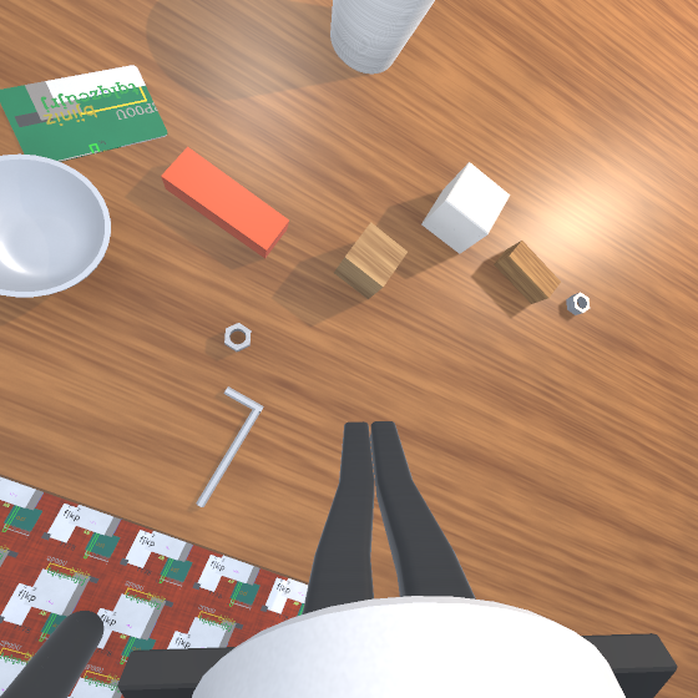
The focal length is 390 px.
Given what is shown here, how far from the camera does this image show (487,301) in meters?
0.321

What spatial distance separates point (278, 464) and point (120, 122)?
0.251 metres

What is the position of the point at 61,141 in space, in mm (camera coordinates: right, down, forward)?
(-184, -133, 250)

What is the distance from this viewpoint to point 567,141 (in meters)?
0.370

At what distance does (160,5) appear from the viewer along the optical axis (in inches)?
11.07

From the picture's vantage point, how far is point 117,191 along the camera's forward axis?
25.6 cm

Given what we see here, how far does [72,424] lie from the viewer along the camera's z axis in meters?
0.232

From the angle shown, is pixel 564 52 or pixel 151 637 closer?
pixel 564 52

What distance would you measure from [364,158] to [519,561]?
0.333 m

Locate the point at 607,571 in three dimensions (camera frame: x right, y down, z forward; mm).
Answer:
(209, 180, 316)

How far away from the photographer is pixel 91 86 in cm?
26.0

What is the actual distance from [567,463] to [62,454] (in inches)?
14.16

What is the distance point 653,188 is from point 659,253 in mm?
68

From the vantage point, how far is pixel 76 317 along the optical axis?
240 mm

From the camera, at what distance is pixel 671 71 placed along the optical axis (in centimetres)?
42.5

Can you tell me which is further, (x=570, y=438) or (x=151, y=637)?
(x=151, y=637)

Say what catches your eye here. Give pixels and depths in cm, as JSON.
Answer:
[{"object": "card", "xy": [82, 114], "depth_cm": 25.6}, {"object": "nut", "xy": [237, 328], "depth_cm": 25.6}, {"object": "bowl", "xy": [47, 226], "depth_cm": 23.9}, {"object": "hex key", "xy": [234, 444], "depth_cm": 25.0}, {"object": "block", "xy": [224, 202], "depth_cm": 25.8}, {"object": "cube", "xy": [370, 262], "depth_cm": 26.2}]
